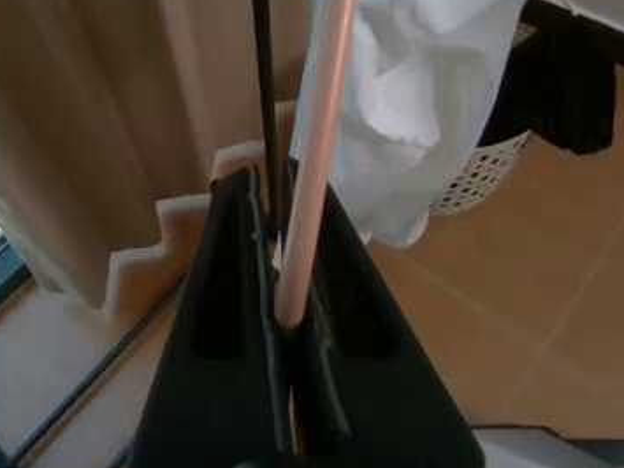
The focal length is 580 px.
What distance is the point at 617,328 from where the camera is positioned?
4.030 ft

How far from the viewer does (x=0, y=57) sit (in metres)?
0.710

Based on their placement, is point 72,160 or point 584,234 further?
point 584,234

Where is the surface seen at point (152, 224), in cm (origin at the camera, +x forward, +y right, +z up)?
(125.2, -36.0, 2.2)

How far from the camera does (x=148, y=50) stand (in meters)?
0.890

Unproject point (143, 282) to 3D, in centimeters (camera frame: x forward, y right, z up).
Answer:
(127.0, -38.5, -11.1)

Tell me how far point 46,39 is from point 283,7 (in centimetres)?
53.2

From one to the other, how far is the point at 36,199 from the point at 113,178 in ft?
0.586

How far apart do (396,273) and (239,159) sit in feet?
1.516

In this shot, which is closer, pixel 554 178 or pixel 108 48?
pixel 108 48

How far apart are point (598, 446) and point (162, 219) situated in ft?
3.114

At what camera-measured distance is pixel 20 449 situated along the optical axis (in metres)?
1.070

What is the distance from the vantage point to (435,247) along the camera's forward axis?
131.3 cm

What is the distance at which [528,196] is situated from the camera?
1.371 meters

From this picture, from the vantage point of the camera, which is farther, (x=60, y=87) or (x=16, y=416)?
(x=16, y=416)

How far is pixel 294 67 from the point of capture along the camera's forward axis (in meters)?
1.332

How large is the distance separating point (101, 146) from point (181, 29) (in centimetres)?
24.3

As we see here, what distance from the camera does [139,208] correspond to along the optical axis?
117.2 centimetres

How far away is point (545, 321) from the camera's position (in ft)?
4.045

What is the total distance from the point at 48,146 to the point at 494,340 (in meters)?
0.928

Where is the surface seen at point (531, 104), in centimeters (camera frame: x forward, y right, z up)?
(110.9, 39.8, 23.9)
